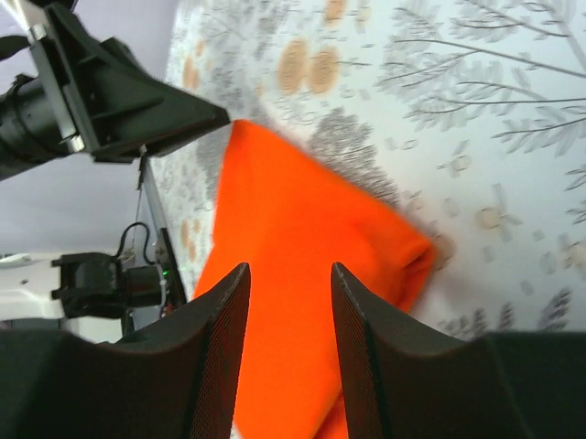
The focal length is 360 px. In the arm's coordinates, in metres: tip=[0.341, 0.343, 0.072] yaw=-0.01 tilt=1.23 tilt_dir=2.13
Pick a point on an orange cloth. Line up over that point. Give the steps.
Orange cloth: pixel (289, 219)
Spot straight below the gripper: (372, 265)
Error right in the image ≈ -0.069 m
Error up in the image ≈ 0.025 m
Image right, in the arm's axes = (cos(yaw), sin(yaw)) = (cos(-0.01), sin(-0.01)) = (1.000, -0.010)
Image up, in the arm's axes = (-sin(yaw), cos(yaw)) = (0.010, 1.000)
Move = error right · image right + error up · image up = -0.069 · (1.000, -0.010) + 0.025 · (0.010, 1.000) = (-0.069, 0.026) m
New position = tip + move = (0.341, 0.343) + (-0.069, 0.026) = (0.272, 0.369) m
Length of the move = √((-0.069)² + 0.026²) = 0.074 m
Already lined up (within 0.02 m)? 0.074 ≥ 0.02, so no
